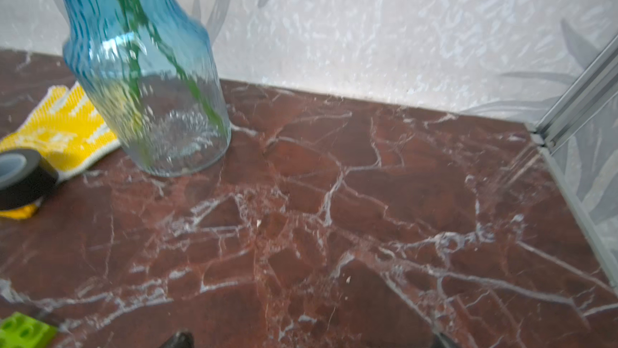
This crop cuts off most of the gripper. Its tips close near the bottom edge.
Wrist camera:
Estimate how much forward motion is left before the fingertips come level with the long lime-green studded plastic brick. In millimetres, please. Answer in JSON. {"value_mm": 54}
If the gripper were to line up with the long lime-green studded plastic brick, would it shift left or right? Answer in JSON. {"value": "left"}
